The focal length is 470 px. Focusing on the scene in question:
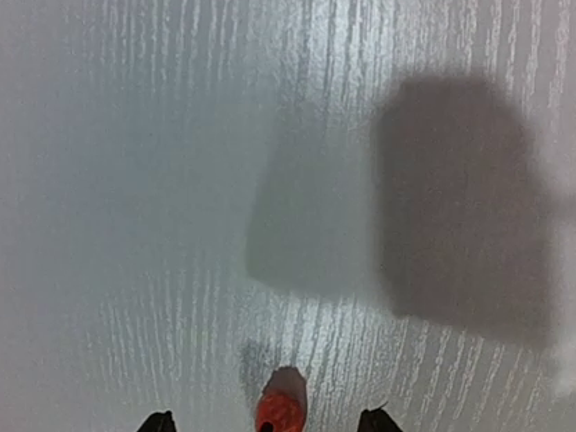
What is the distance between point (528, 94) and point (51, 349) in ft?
0.575

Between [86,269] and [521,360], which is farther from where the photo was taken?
[86,269]

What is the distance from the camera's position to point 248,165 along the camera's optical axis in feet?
0.398

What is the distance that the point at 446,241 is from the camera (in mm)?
114

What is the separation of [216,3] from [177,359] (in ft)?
0.349

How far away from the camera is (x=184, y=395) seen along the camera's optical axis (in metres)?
0.147

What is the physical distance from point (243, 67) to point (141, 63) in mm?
30

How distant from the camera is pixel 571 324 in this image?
0.112 meters

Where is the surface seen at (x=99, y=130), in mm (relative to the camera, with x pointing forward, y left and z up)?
(129, 55, 25)

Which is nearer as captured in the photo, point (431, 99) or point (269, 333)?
point (431, 99)

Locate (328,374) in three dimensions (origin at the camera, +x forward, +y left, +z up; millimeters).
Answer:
(132, -12, -46)

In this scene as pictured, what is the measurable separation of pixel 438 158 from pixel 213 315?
76mm

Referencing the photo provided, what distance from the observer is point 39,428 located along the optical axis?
0.174m

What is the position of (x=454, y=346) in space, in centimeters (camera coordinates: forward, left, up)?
(12.1, -4.6, -3.6)

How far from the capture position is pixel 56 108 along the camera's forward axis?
130 millimetres

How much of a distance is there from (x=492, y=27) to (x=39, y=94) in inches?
5.16

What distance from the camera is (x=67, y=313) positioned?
150 millimetres

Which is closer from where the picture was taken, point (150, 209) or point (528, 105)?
point (528, 105)

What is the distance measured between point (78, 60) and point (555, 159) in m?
0.134

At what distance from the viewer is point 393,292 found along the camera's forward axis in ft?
0.398

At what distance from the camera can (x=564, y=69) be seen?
0.097 metres
